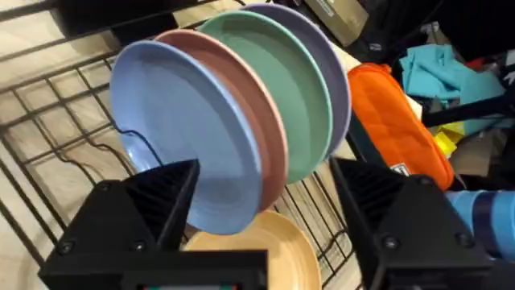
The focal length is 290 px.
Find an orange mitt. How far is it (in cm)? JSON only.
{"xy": [402, 121], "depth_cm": 41.1}
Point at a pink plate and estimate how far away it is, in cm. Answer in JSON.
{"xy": [241, 89], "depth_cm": 23.4}
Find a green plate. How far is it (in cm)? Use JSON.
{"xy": [281, 80], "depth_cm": 26.9}
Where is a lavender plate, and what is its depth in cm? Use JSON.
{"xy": [327, 65], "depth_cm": 25.1}
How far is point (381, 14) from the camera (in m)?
2.038
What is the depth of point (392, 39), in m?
2.040
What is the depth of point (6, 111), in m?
0.268
